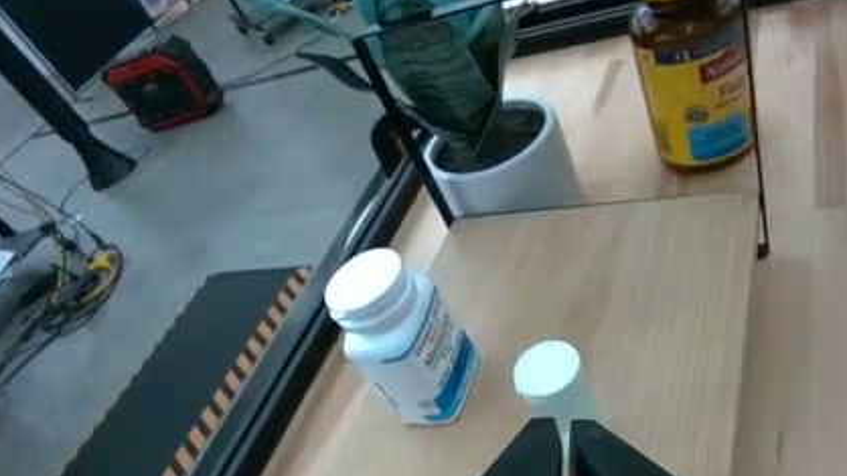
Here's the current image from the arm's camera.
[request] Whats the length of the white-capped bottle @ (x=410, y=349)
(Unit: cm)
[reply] It's about 9 centimeters long.
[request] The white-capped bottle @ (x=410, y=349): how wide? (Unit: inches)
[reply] It's about 2 inches across.
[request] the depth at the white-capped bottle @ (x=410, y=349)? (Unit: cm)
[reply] About 30 centimeters from the camera.
